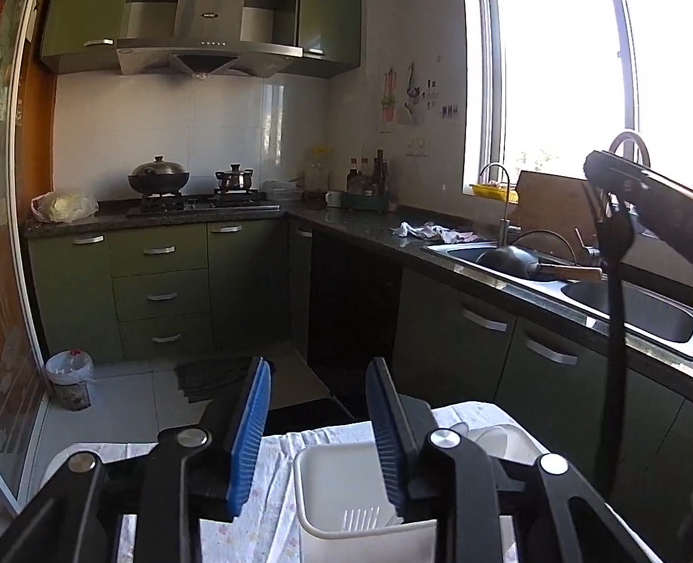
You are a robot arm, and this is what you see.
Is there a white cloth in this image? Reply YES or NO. YES
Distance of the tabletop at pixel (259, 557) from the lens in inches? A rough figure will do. 10 in
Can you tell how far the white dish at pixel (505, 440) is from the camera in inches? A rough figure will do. 8 in
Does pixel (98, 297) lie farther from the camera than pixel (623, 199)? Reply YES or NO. YES
